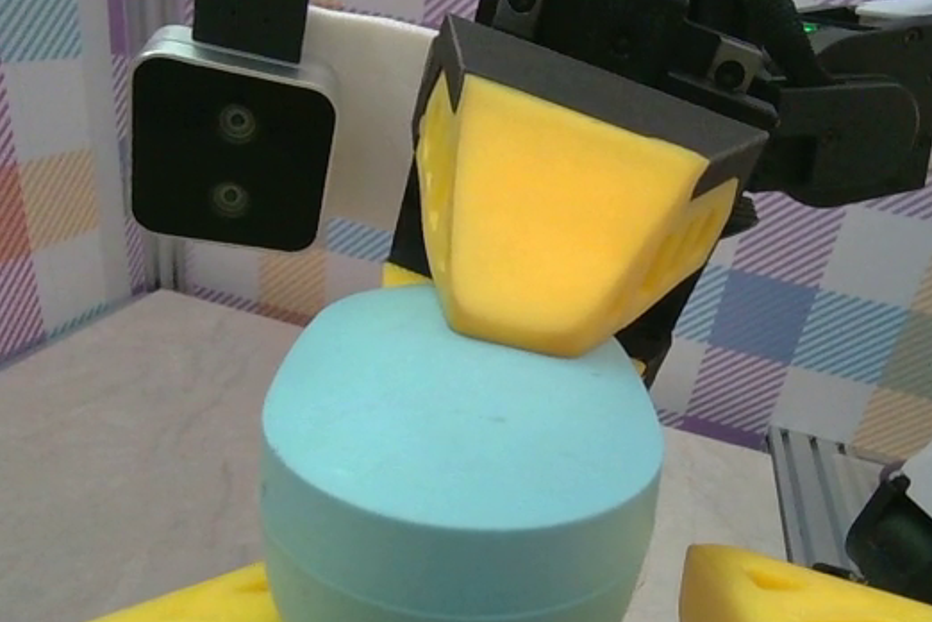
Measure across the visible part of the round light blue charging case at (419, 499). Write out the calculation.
Physical size ≈ 3.5 cm
Edges: (265, 454), (642, 566)
Size in the image = √((642 - 265)² + (566 - 454)²) = 393 px
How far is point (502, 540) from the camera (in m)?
0.052
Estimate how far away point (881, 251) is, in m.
0.666
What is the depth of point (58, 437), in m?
0.563
